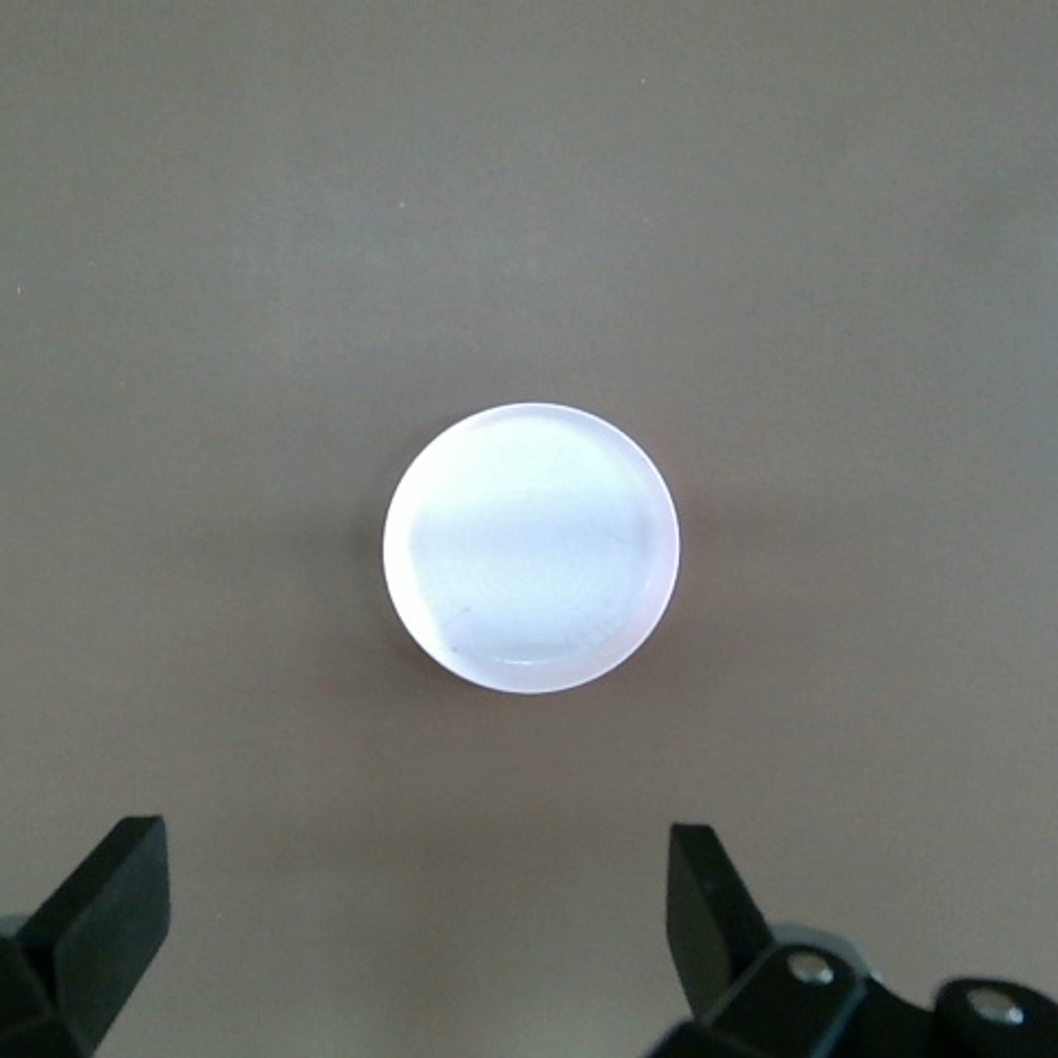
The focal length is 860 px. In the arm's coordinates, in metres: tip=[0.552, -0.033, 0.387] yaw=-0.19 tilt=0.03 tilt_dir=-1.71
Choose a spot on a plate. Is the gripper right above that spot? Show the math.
Plate: at (532, 545)
Going straight down, the gripper lands at: (457, 535)
Gap right in the picture ≈ 0.048 m
Gap up in the picture ≈ -0.007 m
Picture right, in the arm's axes = (cos(yaw), sin(yaw)) = (cos(-0.19), sin(-0.19)) = (0.982, -0.189)
Picture up, in the arm's axes = (-sin(yaw), cos(yaw)) = (0.189, 0.982)
Move = gap right * picture right + gap up * picture up = 0.048 * (0.982, -0.189) + (-0.007) * (0.189, 0.982) = (0.046, -0.016) m
Goal = tip + move = (0.552, -0.033) + (0.046, -0.016) = (0.598, -0.049) m
Length of the move = sqrt(0.046^2 + (-0.016)^2) = 0.049 m
Lined up (within 0.02 m)? 0.049 >= 0.02, so no
